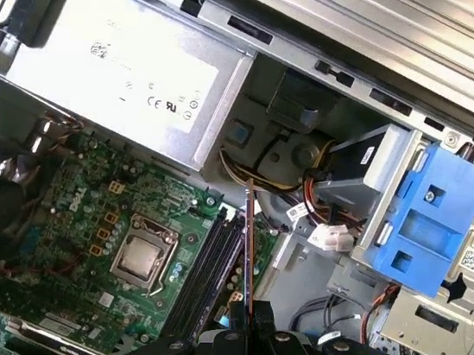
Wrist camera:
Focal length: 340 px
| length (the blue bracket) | 80 mm |
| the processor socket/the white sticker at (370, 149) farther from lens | The processor socket |
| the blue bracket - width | 44 mm |
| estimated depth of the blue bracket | 202 mm |
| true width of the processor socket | 49 mm |
